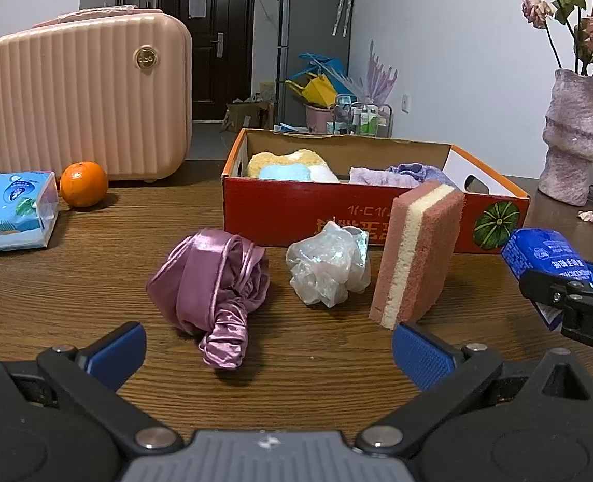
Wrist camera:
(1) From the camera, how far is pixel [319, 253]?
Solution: The camera is 0.277 m from pixel [319, 253].
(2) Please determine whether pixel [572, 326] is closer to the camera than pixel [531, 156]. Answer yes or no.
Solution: Yes.
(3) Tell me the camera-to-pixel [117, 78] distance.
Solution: Around 0.429 m.
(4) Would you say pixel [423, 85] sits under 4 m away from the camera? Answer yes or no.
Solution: Yes.
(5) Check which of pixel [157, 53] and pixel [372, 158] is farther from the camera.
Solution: Probably pixel [372, 158].
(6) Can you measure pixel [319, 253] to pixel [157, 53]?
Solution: Roughly 0.342 m.
